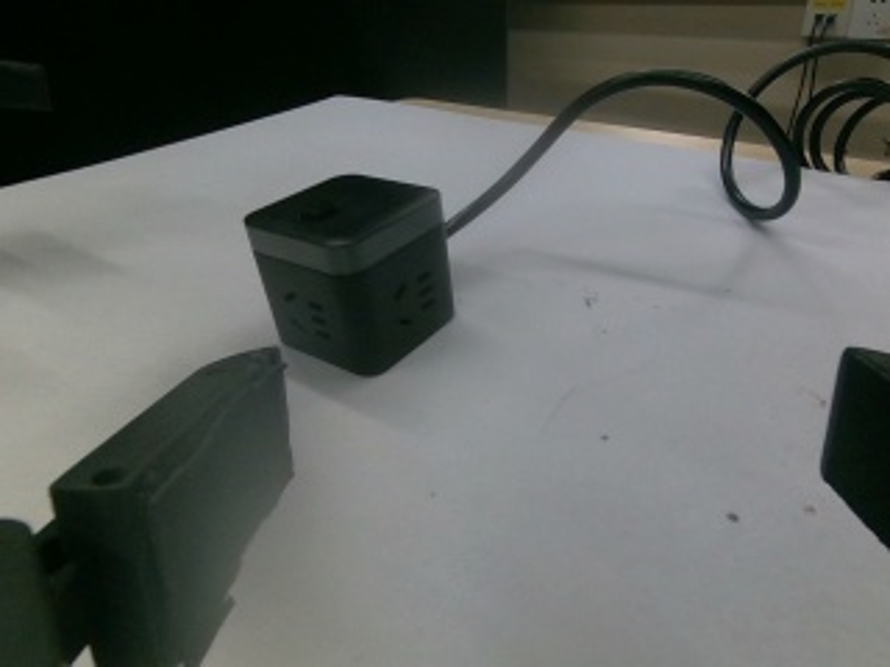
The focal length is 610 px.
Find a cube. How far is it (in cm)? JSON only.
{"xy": [349, 273], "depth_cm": 21.0}
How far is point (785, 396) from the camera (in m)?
0.211
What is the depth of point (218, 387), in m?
0.078
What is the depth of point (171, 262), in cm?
33.5
